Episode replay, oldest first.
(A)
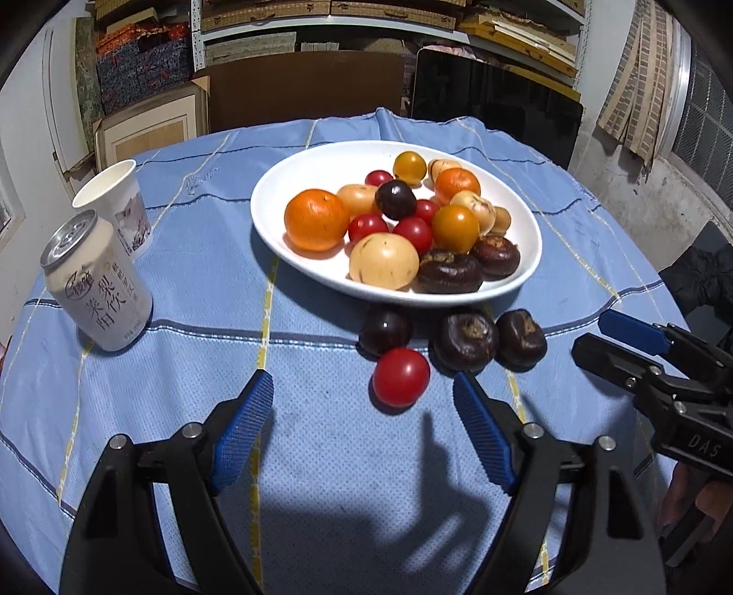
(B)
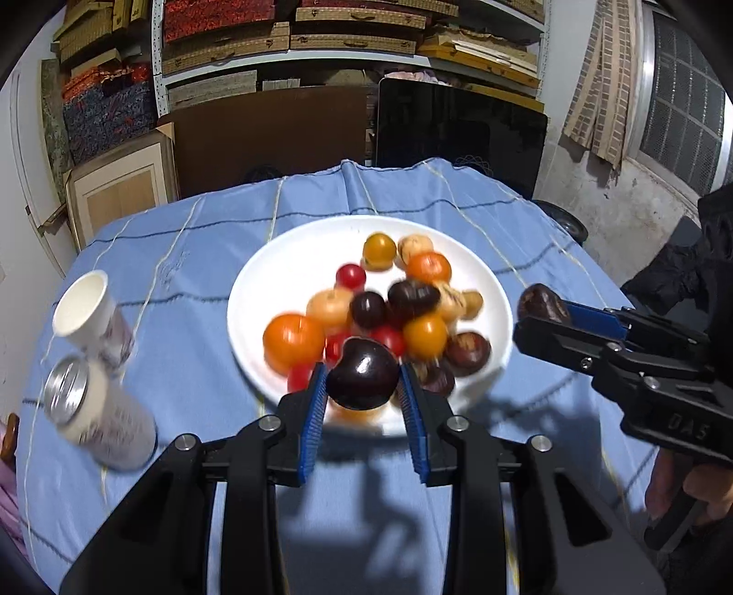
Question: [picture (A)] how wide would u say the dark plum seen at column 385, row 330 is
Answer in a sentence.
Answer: The true width of the dark plum seen at column 385, row 330 is 0.028 metres.

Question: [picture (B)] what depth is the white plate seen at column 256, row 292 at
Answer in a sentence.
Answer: The camera sees the white plate seen at column 256, row 292 at a depth of 0.254 metres.

